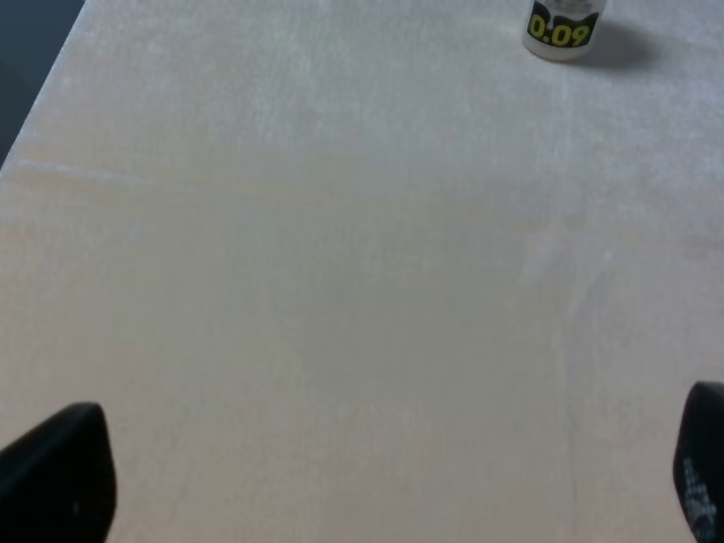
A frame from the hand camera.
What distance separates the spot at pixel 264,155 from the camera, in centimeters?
~44.8cm.
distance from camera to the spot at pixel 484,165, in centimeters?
~44.4cm.
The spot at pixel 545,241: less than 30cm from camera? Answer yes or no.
No.
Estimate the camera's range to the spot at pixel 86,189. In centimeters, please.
~42.6cm.
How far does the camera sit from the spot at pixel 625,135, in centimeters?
~46.2cm.
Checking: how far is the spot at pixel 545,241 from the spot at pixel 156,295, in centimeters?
~22.3cm.
